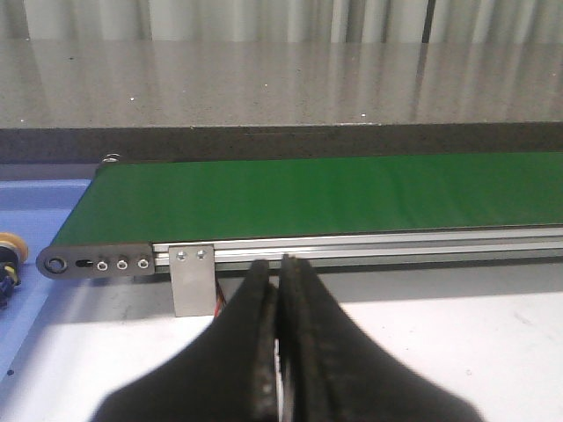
The green belt at (334,194) vs the blue tray at (40,198): is the first one farther from the camera?
Answer: No.
What's the distance to the button at (10,251) from the camera position, in centimeters?
Answer: 37.9
What's the distance to the rail bracket at (194,280) from the camera position, in centimeters?
Answer: 33.8
Work out how far the rail bracket at (194,280) is from the button at (10,251). [centimeters]
Answer: 17.5
